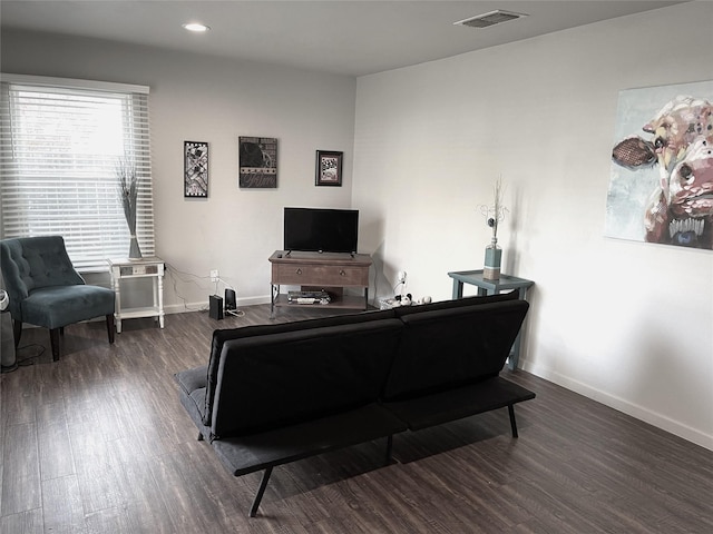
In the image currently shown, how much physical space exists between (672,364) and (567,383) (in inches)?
31.4

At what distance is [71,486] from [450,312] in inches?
78.8

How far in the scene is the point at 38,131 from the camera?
15.1 ft

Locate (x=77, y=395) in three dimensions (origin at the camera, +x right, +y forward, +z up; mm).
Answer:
(-1827, 3525, -842)

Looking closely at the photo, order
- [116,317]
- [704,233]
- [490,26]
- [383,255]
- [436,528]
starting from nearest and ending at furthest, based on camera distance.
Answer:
[436,528] < [704,233] < [490,26] < [116,317] < [383,255]

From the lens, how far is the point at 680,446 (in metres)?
3.12

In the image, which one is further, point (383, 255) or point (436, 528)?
point (383, 255)

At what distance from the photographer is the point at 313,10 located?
344 cm

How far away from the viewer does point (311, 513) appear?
240cm

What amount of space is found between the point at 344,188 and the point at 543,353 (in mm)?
3120

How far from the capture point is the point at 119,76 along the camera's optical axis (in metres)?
4.87

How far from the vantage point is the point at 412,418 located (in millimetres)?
2717

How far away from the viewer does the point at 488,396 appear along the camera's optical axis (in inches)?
118

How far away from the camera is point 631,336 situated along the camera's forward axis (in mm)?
3477

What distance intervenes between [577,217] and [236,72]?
3590mm

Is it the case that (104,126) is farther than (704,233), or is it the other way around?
(104,126)

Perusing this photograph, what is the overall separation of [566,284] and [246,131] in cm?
350

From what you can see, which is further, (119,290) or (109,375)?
(119,290)

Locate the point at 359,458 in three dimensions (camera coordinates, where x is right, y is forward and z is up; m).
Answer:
(0.01, 2.87, -1.02)

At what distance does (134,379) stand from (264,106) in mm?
3136

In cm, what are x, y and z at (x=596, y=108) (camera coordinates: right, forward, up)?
(160, 358, 106)

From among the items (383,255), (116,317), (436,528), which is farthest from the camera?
(383,255)

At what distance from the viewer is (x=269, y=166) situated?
576 cm
